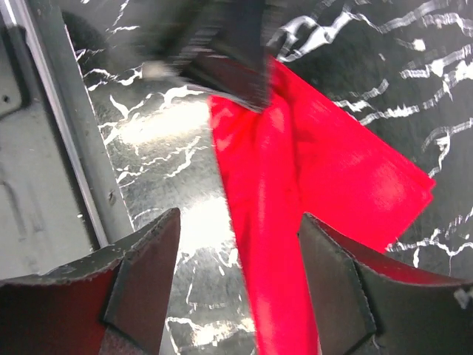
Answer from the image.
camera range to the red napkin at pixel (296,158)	224 mm
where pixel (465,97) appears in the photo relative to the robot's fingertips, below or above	Above
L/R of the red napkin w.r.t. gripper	Right
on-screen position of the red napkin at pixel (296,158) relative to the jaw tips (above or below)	Above
